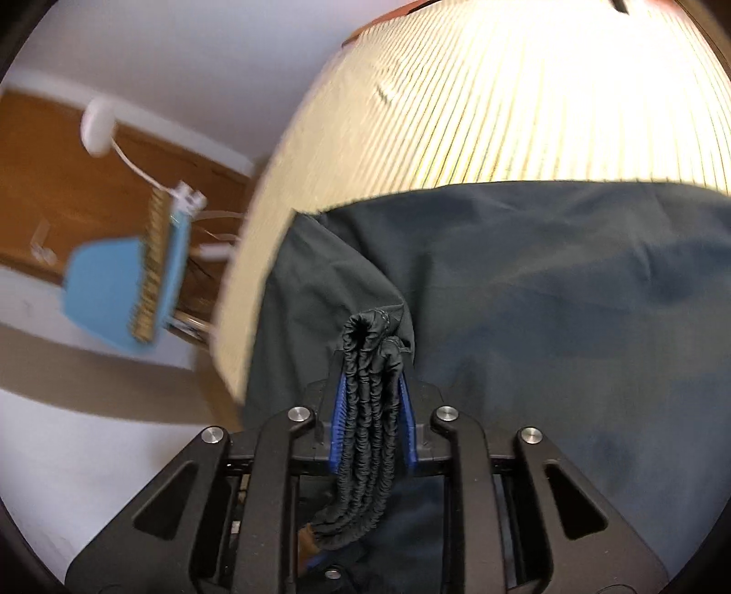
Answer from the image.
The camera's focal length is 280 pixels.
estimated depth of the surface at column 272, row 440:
68 mm
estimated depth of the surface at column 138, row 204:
860 mm
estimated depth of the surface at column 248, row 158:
1212 mm
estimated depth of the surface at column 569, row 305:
102 mm
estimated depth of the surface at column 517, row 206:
122 mm
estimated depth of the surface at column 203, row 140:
974 mm
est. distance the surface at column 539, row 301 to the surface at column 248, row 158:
1452 mm
